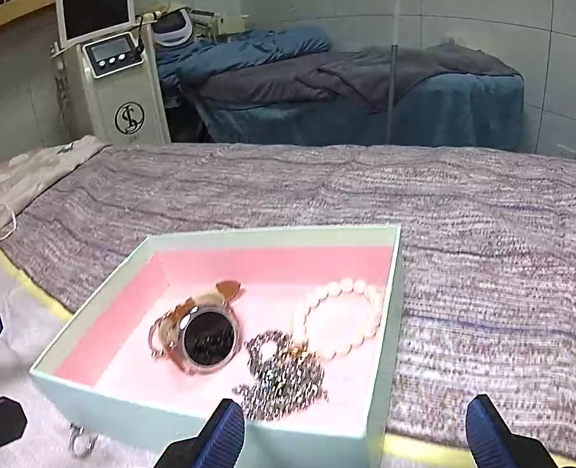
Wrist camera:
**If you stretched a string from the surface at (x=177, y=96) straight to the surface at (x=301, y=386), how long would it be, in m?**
Just about 1.872 metres.

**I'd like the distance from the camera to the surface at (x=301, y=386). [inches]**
It's about 7.8 inches away.

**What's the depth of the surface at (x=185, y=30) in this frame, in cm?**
216.8 centimetres, roughly.

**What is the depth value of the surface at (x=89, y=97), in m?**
Roughly 1.357 metres from the viewpoint.

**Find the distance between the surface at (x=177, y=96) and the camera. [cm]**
Roughly 181.1 centimetres from the viewpoint.

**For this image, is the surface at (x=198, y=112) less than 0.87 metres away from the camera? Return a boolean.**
false

